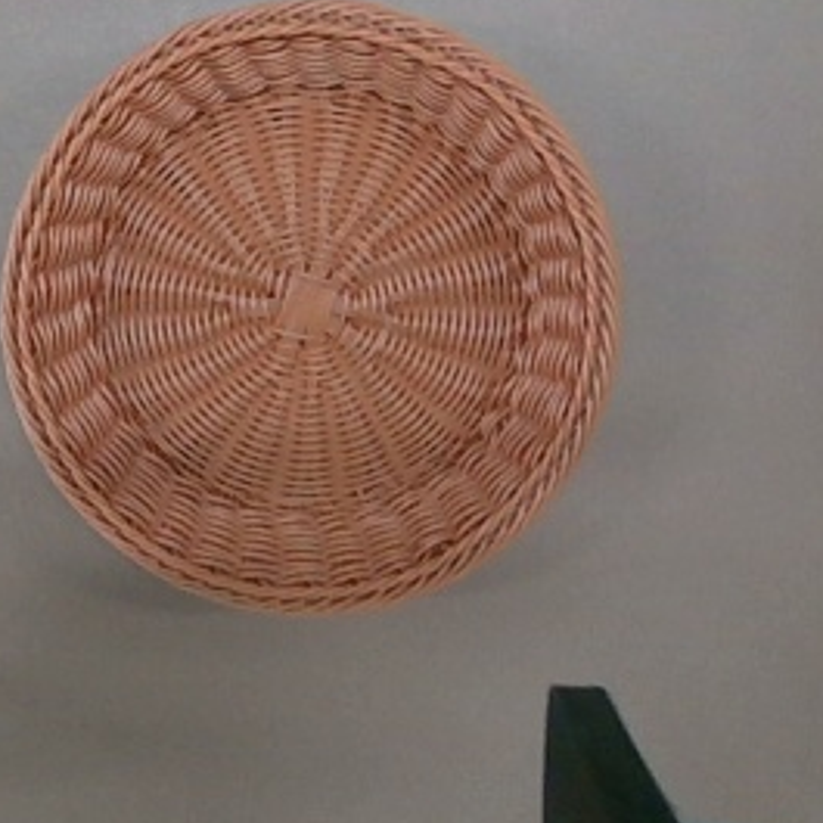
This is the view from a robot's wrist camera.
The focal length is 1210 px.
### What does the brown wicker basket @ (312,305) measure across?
29.0 cm

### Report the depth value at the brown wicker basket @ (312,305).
61.2 cm

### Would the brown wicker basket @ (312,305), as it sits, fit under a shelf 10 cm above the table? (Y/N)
Y

